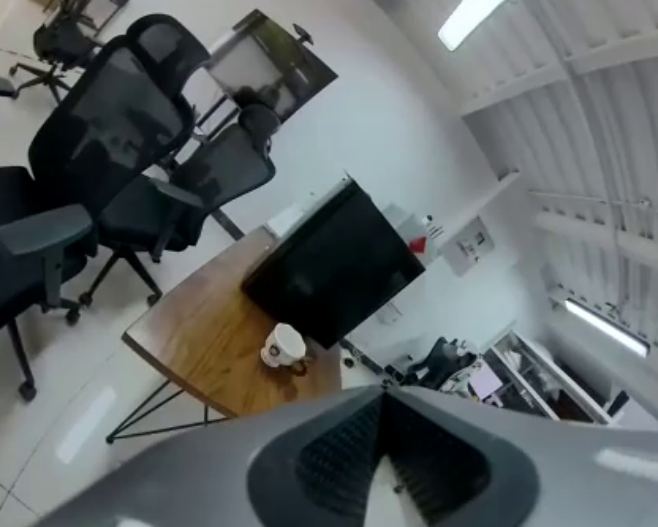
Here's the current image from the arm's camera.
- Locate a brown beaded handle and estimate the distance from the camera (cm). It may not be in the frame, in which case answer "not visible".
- not visible
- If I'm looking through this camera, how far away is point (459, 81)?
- 183 cm.
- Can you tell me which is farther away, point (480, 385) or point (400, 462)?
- The farther one is point (480, 385).
